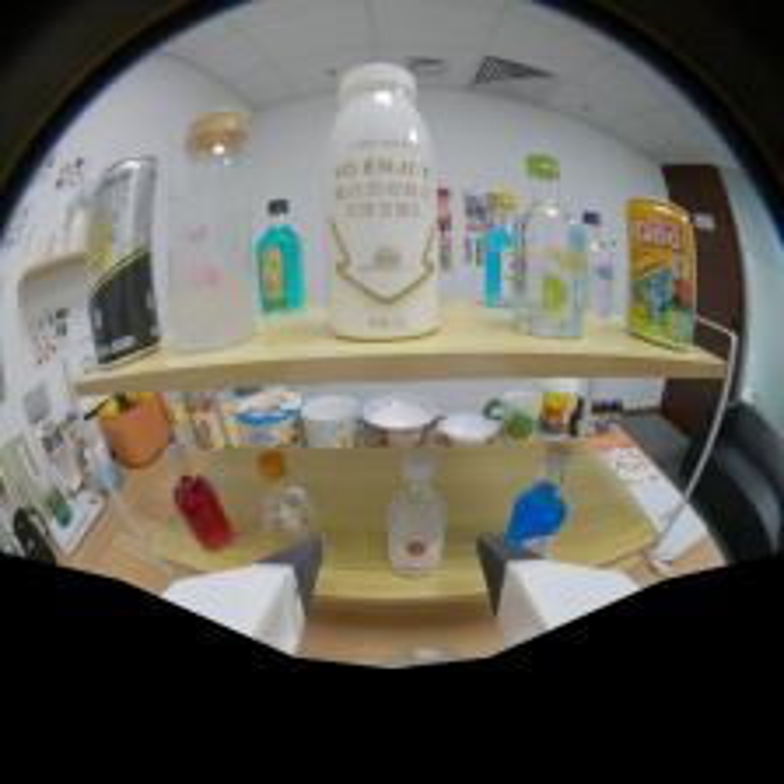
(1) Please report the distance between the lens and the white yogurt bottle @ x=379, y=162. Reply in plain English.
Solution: From the viewpoint of this photo, the white yogurt bottle @ x=379, y=162 is 9.4 cm away.
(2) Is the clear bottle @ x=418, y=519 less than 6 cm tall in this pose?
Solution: Nope
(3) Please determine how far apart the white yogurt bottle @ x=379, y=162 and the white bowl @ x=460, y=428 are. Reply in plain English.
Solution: The distance separating the white yogurt bottle @ x=379, y=162 and the white bowl @ x=460, y=428 is roughly 57.9 cm.
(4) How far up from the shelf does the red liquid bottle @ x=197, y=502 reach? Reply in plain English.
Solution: As it sits, the red liquid bottle @ x=197, y=502 is 9.5 cm tall.
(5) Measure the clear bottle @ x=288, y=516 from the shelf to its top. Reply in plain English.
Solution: In this pose, the height of the clear bottle @ x=288, y=516 is 9.8 cm.
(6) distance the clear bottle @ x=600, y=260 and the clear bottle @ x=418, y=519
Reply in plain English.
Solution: The Euclidean distance from the clear bottle @ x=600, y=260 to the clear bottle @ x=418, y=519 measures 24.8 cm.
